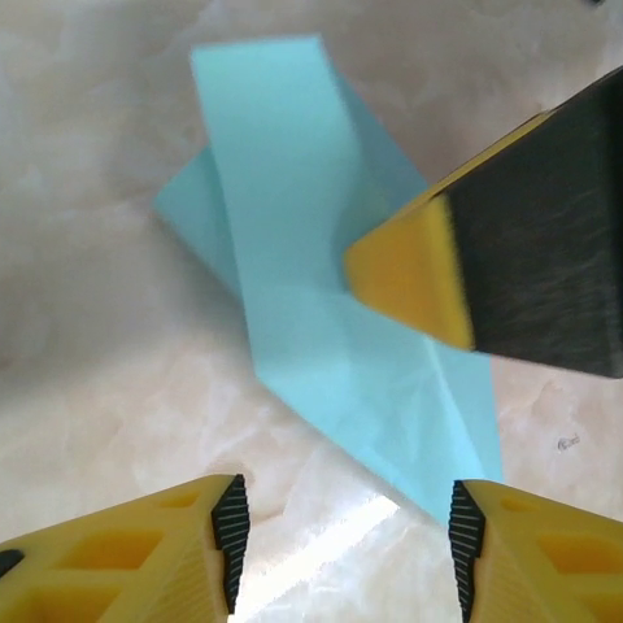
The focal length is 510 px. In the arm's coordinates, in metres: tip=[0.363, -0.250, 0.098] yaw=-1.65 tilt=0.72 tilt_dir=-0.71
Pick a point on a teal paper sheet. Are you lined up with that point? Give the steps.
Teal paper sheet: pixel (300, 171)
Spot straight below the gripper: (231, 443)
Error right in the picture: about 0.002 m
Error up in the picture: about 0.075 m
Picture right, in the arm's axes = (cos(yaw), sin(yaw)) = (cos(-1.65), sin(-1.65)) = (-0.079, -0.997)
Picture up, in the arm's axes = (-sin(yaw), cos(yaw)) = (0.997, -0.079)
Move = error right * picture right + error up * picture up = 0.002 * (-0.079, -0.997) + 0.075 * (0.997, -0.079) = (0.075, -0.008) m
Goal = tip + move = (0.363, -0.250) + (0.075, -0.008) = (0.438, -0.258) m
Length of the move = sqrt(0.075^2 + (-0.008)^2) = 0.075 m
Lined up (within 0.02 m)? 0.075 >= 0.02, so no
